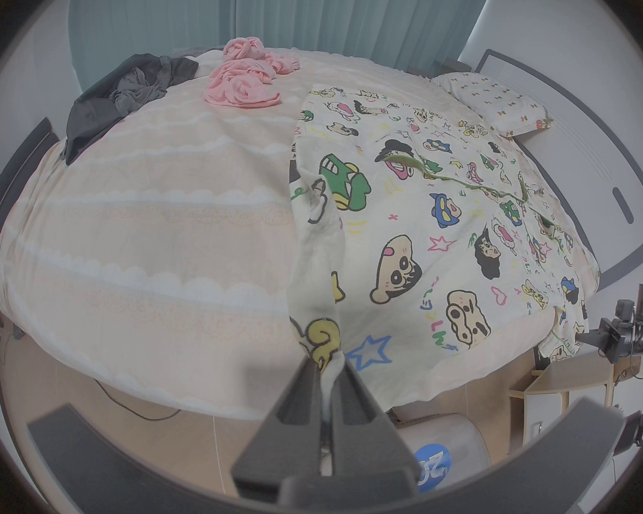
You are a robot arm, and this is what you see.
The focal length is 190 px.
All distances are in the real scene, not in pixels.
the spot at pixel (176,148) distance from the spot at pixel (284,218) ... 18 centimetres
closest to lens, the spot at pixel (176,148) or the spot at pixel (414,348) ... the spot at pixel (414,348)
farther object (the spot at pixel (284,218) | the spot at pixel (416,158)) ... the spot at pixel (416,158)
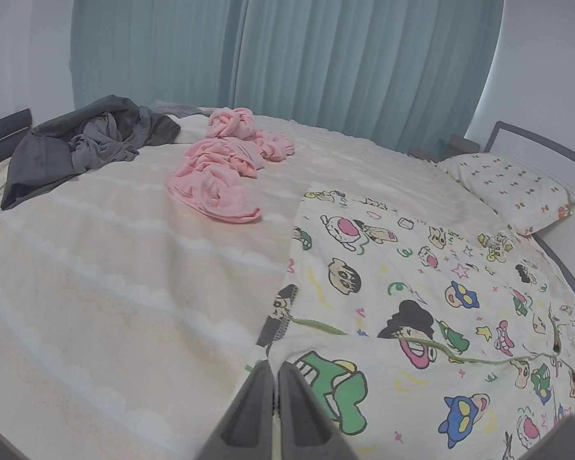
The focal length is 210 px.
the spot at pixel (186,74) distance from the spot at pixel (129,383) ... 173 centimetres
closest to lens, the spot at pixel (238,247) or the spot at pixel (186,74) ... the spot at pixel (238,247)
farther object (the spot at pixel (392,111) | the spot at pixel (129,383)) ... the spot at pixel (392,111)
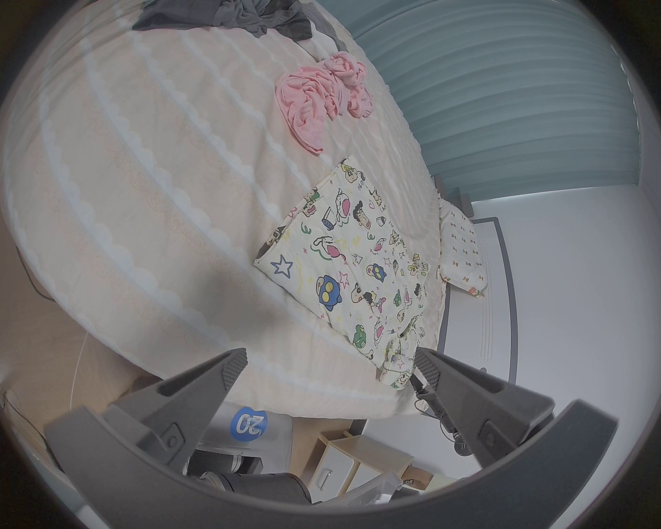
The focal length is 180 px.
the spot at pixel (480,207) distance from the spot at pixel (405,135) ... 110 centimetres
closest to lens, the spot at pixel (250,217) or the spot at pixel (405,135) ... the spot at pixel (250,217)
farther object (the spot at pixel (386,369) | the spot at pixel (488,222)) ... the spot at pixel (488,222)
